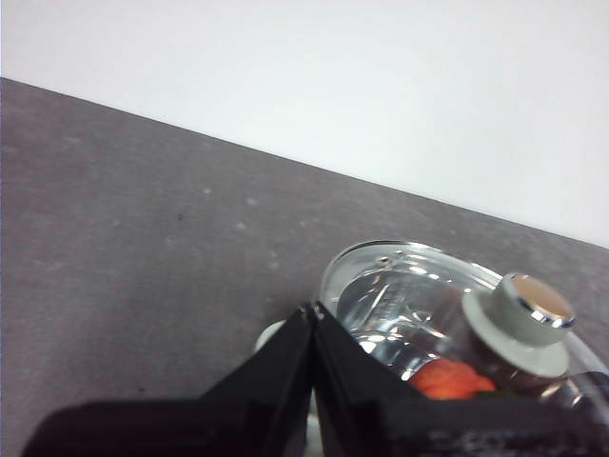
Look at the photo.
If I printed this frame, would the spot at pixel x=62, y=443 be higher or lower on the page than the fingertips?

Lower.

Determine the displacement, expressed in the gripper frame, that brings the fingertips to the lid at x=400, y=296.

Right by 75 mm, then down by 110 mm, then forward by 208 mm.

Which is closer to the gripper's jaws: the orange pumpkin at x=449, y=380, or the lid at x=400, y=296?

The orange pumpkin.

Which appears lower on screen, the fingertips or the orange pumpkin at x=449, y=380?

The orange pumpkin at x=449, y=380.

